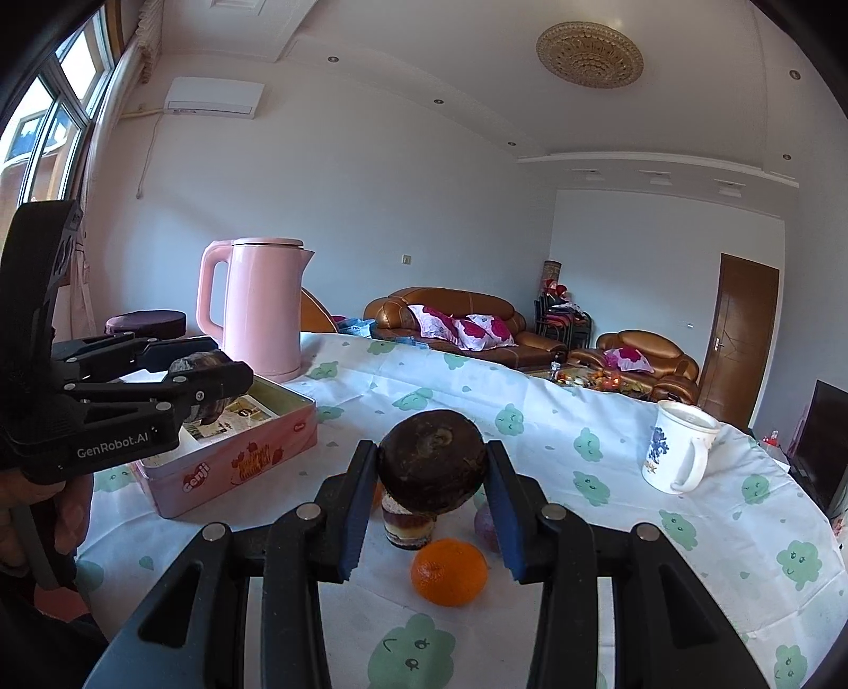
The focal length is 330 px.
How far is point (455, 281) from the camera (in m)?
3.47
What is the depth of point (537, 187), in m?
3.97
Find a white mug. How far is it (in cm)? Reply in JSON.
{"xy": [684, 434], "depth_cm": 27.7}
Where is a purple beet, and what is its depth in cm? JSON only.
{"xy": [484, 527], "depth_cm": 20.8}
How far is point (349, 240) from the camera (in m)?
2.63
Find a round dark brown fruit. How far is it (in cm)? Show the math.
Location: (431, 460)
Edges: (384, 486), (481, 438)
Size in the image = √((481 - 384)² + (486 - 438)²) = 108 px
Physical size ≈ 3.7 cm
Distance from the camera = focal length × physical size / size in the image = 330 × 3.7 / 108 = 11.3 cm
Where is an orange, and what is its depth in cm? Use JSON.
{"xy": [449, 573], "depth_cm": 15.7}
